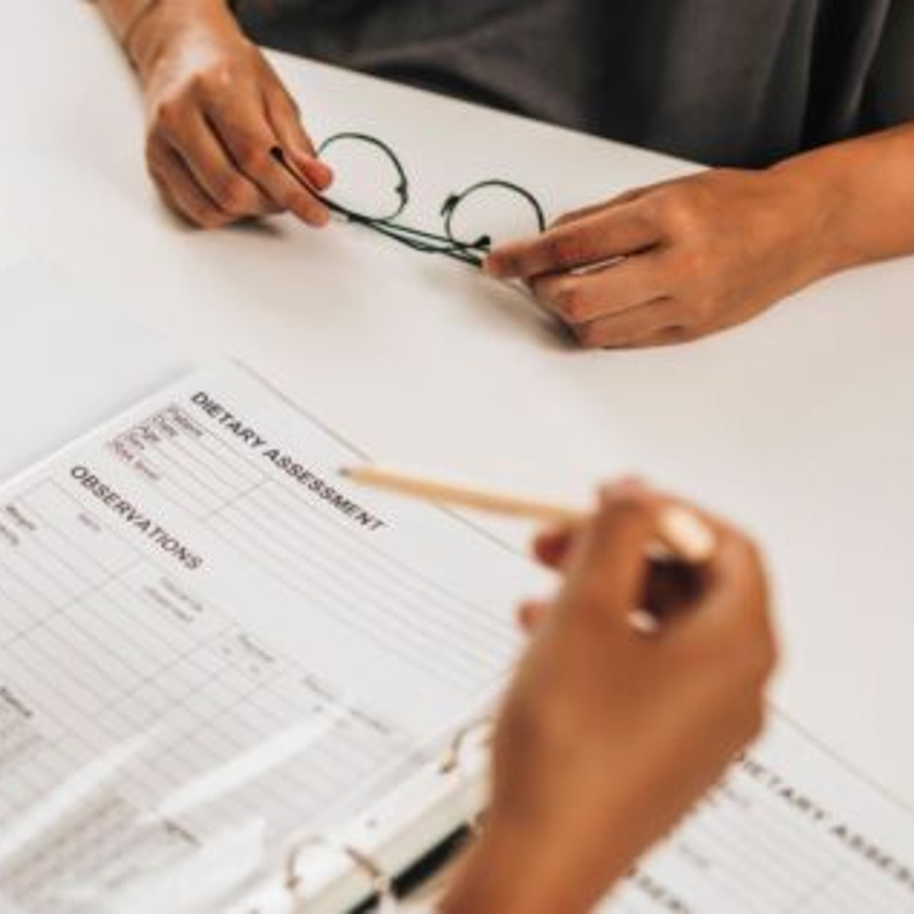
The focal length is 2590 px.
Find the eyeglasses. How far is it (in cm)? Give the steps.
Position in the image: (390, 200)
Edges: (272, 154), (546, 229)
Size in the image = sqrt((546 - 272)^2 + (229 - 154)^2) = 284 px
Actual size: about 14.8 cm
Depth = focal length * actual size / size in the image = 2590 * 14.8 / 284 = 135.0 cm
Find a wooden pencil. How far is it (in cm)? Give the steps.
Position in the image: (457, 494)
Edges: (341, 471), (716, 543)
Size in the image = sqrt((716 - 341)^2 + (543 - 471)^2) = 382 px
Actual size: about 13.1 cm
Depth = focal length * actual size / size in the image = 2590 * 13.1 / 382 = 88.8 cm
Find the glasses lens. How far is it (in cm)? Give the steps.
Position in the image: (494, 214)
Edges: (448, 220), (537, 209)
Size in the image = sqrt((537 - 448)^2 + (220 - 209)^2) = 90 px
Actual size: about 4.7 cm
Depth = focal length * actual size / size in the image = 2590 * 4.7 / 90 = 135.3 cm
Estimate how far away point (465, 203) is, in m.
1.343
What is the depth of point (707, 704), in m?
0.878
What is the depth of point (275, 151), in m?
1.321
